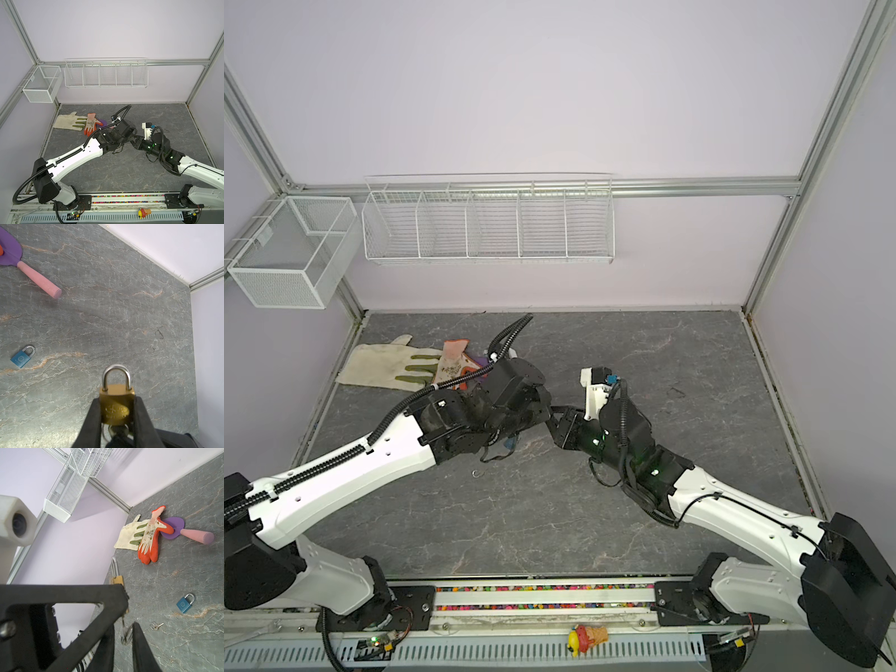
To be level with the blue padlock near (184, 603), the gripper must still advance 148 mm.
Relative to the end effector, the blue padlock near (184, 603) falls on the right.
